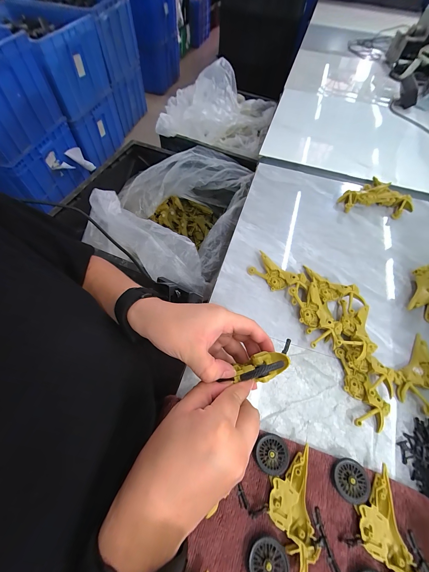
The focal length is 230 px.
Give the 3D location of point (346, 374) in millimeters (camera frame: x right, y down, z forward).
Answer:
(176, 119, 309)

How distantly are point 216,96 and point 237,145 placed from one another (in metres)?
0.163

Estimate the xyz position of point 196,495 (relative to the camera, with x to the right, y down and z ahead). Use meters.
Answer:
(-0.012, 0.136, 0.149)

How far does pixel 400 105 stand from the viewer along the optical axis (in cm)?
71.4

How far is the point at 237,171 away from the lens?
677mm

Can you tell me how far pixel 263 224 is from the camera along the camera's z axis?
1.445 feet

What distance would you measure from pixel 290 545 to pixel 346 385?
17.5 centimetres

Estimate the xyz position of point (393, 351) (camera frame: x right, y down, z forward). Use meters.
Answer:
(0.258, 0.094, 0.332)

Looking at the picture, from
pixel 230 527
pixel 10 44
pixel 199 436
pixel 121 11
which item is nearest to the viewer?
pixel 199 436

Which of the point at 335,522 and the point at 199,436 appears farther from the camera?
the point at 335,522

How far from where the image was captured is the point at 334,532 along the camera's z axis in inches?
9.16

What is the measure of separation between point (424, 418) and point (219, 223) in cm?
49.5

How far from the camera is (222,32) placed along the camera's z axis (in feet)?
5.387

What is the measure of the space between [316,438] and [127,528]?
224 millimetres

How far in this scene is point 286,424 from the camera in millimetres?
283

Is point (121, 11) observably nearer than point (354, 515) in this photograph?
No

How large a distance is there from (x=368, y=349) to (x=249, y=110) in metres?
0.930

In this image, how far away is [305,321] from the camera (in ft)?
1.100

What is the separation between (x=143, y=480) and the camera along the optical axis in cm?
15.3

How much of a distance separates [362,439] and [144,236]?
52.6 centimetres

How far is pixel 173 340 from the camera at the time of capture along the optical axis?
0.212 meters

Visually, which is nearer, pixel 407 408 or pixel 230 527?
pixel 230 527

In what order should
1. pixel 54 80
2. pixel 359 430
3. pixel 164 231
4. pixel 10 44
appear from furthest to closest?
1. pixel 54 80
2. pixel 10 44
3. pixel 164 231
4. pixel 359 430
